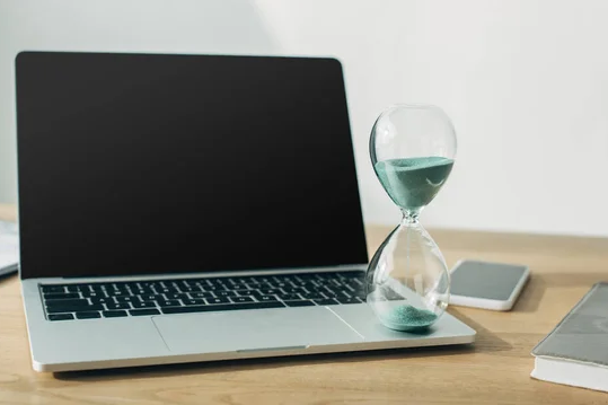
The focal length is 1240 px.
Quick one: is the laptop under 400 millimeters wide?
=> Yes.
Let me know the depth of the laptop.
=> Around 1033 millimeters.
Work out how far the laptop keyboard is from the camera's viewpoint.
=> Around 935 millimeters.
Need the hourglass's length.
=> Around 153 millimeters.
Which is farther away in this picture, the smartphone seen at [486, 284] or the hourglass?
=> The smartphone.
What does the laptop keyboard measure lengthwise?
=> Around 264 millimeters.
